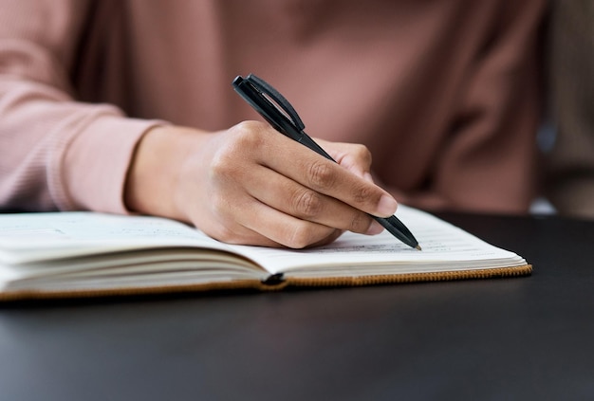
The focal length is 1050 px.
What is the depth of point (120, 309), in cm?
48.3
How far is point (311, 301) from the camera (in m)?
0.50
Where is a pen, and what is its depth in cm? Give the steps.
Pixel: (295, 131)
Opposite edges: (238, 76), (418, 248)
Apparent size = √((418 - 238)² + (248 - 76)²) = 249 px
Actual size ≈ 13.1 cm
Distance from the camera = focal length · actual size / apparent size = 1050 · 13.1 / 249 = 55.2 cm
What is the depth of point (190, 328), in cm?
46.3
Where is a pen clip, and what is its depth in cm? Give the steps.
Pixel: (275, 100)
Opposite edges: (248, 75), (305, 127)
Apparent size = √((305 - 248)² + (127 - 75)²) = 77 px
Actual size ≈ 4.0 cm
Distance from the camera = focal length · actual size / apparent size = 1050 · 4.0 / 77 = 54.5 cm
